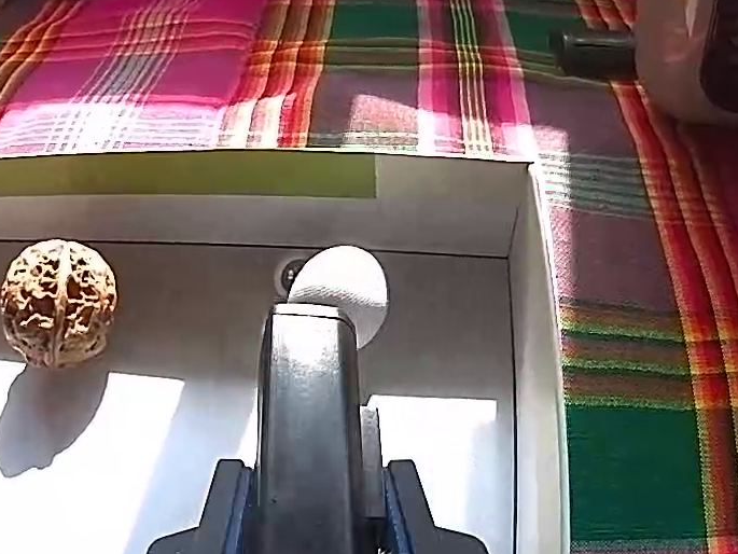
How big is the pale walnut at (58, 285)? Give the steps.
Real size ≈ 3.1 cm
Opposite edges: (58, 239), (58, 366)
Apparent size = 366 - 239 = 127 px
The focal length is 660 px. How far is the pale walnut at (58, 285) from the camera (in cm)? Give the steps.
Distance from the camera = focal length * real size / apparent size = 660 * 3.1 / 127 = 16.1 cm
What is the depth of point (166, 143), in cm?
22.0
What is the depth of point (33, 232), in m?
0.191
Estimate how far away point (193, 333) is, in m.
0.169
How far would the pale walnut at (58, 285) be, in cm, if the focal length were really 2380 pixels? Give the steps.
Distance from the camera = focal length * real size / apparent size = 2380 * 3.1 / 127 = 58.1 cm
